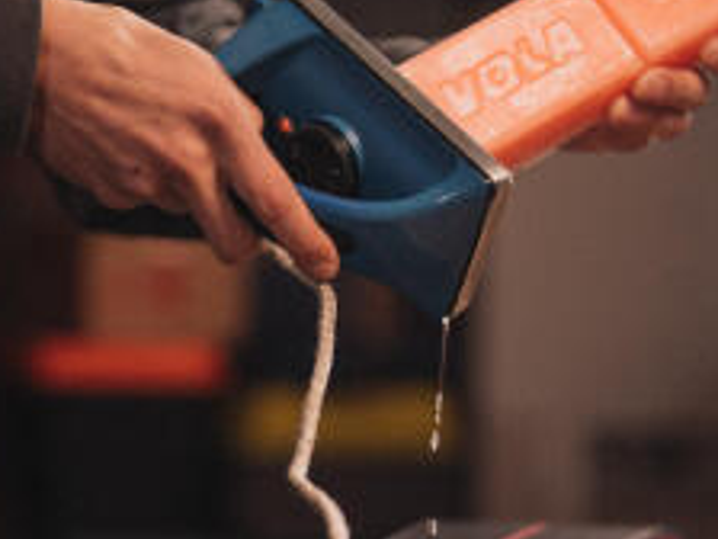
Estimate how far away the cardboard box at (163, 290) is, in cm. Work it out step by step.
Edge pixels: (76, 286), (250, 294)
Physical span ≈ 27.0 cm
Span in pixels = √((250 − 76)² + (294 − 286)²) = 174 px
Focal length ≈ 1870 px
Distance from the camera = focal length × physical span ÷ span in pixels = 1870 × 27.0 ÷ 174 = 290.2 cm
